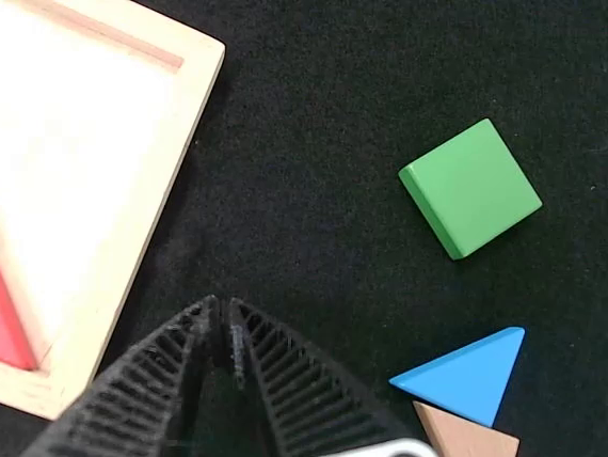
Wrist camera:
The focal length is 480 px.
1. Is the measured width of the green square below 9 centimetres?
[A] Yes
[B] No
[A]
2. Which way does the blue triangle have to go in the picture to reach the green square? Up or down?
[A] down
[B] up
[B]
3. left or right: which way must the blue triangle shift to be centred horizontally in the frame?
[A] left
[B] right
[A]
